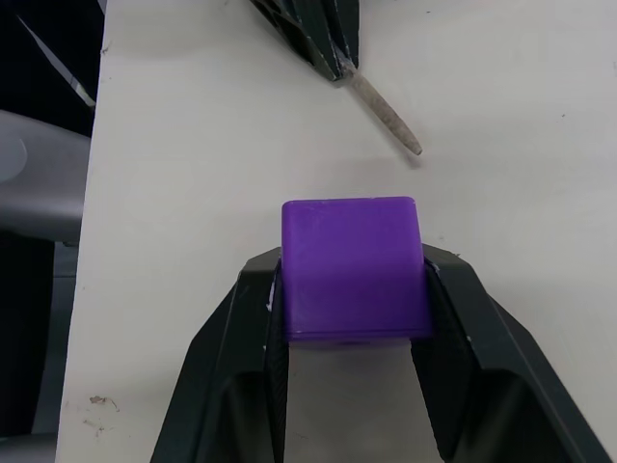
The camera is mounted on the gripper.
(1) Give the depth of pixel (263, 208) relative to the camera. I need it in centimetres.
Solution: About 11.0 centimetres.
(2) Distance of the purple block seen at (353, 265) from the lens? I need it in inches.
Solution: About 3.0 inches.
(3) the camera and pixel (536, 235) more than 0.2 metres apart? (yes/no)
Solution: No.
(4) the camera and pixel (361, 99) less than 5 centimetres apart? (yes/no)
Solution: No.
